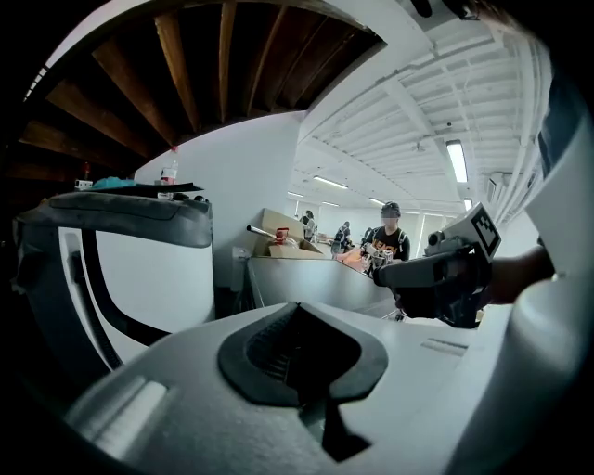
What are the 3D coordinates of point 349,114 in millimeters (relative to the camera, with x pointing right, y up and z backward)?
(765, 1748, -1598)

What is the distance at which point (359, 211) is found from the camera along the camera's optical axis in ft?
19.80

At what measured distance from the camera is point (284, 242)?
1098 millimetres

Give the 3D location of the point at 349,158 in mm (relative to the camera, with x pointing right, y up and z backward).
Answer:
(1197, 1739, -2856)

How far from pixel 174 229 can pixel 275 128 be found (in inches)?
70.05

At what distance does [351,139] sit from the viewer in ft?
7.26

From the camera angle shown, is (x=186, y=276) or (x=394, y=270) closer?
(x=394, y=270)

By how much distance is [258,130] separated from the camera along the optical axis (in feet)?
4.56

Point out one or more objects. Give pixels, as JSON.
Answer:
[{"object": "high white beamed ceiling", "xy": [408, 102]}]

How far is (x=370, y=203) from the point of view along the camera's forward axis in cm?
564.7

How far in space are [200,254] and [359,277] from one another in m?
0.69

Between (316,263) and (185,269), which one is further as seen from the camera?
(316,263)

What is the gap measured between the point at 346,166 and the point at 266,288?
146.61 inches

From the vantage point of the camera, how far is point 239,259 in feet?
3.72

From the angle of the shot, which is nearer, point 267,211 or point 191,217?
point 191,217

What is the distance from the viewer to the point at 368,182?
3984 millimetres

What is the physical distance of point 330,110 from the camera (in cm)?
135.2

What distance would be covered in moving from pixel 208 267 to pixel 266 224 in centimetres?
118.0
